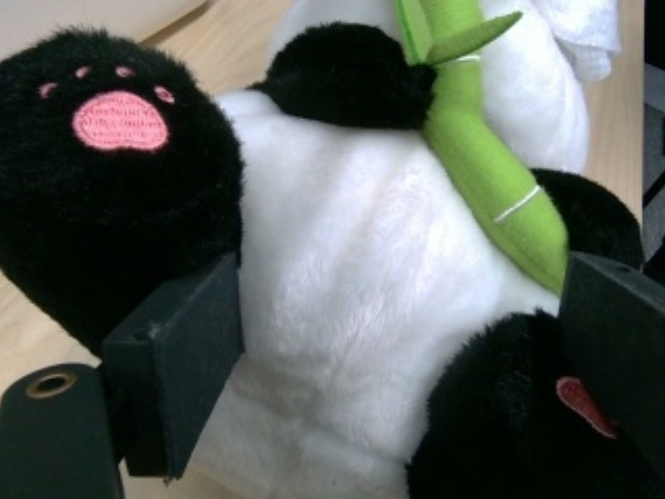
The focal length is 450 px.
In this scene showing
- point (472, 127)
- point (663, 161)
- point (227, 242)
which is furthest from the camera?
point (663, 161)

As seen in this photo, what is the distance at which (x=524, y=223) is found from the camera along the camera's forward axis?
105mm

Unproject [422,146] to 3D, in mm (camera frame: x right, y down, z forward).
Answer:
(23, -26, 111)

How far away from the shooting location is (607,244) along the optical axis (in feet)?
0.32

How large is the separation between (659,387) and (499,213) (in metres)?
0.05

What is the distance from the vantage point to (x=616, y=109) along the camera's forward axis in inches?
11.36

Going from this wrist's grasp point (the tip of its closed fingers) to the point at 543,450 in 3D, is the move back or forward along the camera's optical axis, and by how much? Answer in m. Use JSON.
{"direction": "back", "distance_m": 0.039}

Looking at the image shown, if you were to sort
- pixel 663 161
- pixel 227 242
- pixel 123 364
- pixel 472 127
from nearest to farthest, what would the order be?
1. pixel 123 364
2. pixel 227 242
3. pixel 472 127
4. pixel 663 161

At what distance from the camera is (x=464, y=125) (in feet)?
0.35

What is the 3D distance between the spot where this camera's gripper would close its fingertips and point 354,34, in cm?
6.2

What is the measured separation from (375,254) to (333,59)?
0.173ft

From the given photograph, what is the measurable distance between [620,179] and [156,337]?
0.28 meters

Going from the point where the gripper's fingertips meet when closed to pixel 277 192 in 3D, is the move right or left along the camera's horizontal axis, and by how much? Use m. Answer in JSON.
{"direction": "left", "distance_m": 0.030}

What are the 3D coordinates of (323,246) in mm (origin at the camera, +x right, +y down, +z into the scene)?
(-2, -1, 101)

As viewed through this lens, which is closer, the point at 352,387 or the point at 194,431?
the point at 194,431

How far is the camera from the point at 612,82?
303 mm

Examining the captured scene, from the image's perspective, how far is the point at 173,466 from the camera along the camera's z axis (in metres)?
0.07

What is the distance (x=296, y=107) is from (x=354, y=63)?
0.061 ft

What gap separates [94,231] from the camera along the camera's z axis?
3.30 inches

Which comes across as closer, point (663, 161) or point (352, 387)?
point (352, 387)

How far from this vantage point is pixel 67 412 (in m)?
0.06

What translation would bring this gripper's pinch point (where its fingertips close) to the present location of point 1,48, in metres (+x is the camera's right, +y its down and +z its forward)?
(-0.160, -0.093, 0.090)

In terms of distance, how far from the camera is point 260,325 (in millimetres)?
92

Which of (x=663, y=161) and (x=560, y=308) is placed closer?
(x=560, y=308)

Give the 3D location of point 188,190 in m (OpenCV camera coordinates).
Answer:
(-0.027, -0.011, 0.085)

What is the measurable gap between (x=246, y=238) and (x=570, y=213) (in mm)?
72

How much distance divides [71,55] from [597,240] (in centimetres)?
11.6
